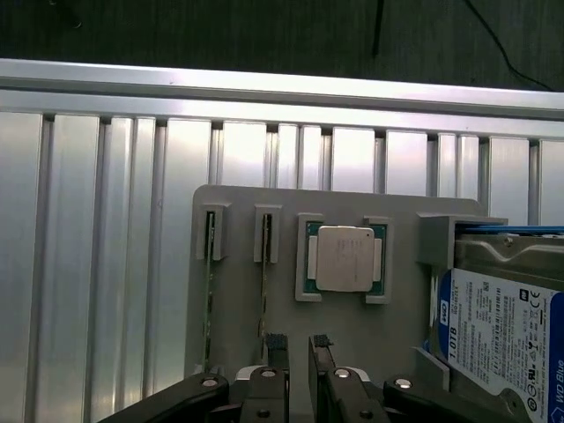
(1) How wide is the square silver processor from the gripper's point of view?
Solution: Probably around 37 mm.
